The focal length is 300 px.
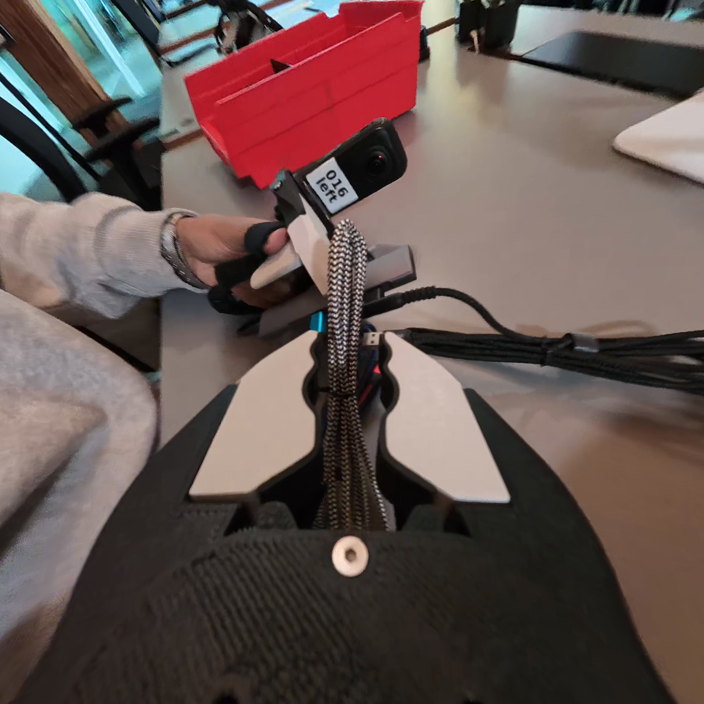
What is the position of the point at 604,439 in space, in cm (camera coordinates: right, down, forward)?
(13.9, 4.8, 16.3)

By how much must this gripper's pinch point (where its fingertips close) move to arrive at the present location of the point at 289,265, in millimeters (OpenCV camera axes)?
(-37, -45, 33)

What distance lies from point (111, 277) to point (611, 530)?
0.406m

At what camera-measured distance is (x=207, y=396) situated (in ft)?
0.785

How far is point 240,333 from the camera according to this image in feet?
0.887

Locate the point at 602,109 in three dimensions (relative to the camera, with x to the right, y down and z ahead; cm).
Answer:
(28.0, -27.1, 33.0)

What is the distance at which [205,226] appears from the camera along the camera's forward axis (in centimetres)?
23.5

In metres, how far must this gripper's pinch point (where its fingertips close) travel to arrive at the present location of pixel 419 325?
0.101

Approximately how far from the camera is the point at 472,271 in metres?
0.249

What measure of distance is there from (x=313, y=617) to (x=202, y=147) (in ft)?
2.373

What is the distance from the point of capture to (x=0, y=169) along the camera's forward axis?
309.9 centimetres

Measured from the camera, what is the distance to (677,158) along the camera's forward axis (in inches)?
10.16

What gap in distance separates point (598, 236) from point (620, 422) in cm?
15.8

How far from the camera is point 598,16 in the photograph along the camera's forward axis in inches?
18.36

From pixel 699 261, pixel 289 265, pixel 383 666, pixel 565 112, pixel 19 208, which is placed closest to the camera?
pixel 383 666

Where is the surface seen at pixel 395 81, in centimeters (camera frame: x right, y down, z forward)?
(5.8, -35.9, 39.2)

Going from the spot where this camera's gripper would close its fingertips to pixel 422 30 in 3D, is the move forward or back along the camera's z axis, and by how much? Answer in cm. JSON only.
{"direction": "forward", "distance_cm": 36.7}

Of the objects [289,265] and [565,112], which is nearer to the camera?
[289,265]

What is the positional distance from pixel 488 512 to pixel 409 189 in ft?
1.150

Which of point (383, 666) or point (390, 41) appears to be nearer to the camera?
point (383, 666)

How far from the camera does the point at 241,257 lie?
236 millimetres

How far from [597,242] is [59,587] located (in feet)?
1.501

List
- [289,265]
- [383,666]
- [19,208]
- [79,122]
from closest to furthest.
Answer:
[383,666], [289,265], [19,208], [79,122]

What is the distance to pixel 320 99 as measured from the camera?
0.362 metres

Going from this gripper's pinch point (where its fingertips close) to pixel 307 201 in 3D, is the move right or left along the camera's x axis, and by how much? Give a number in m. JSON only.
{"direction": "left", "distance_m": 0.034}

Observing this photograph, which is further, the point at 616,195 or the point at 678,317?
the point at 616,195

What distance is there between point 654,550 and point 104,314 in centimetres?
45.3
